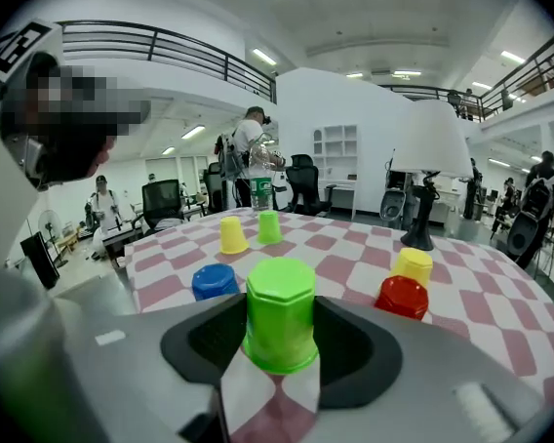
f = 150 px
Q: Report the depth value at the surface at (178, 133). No need to be exact.
A: About 3.4 m from the camera.
Q: Give me the range from the camera to the surface at (303, 209). No need to be exact.
A: Roughly 1.9 m.
Q: Tell me how far into the scene the surface at (282, 174) sits, measured from the camera. No need to be exact.
A: Approximately 2.5 m.
Q: ok so the surface at (187, 209) and the surface at (342, 278), which one is further away from the camera in this shot
A: The surface at (187, 209) is further.
Q: How far is the surface at (318, 265) from me, looking through this camera? No need to be exact.
A: Somewhere near 0.3 m.
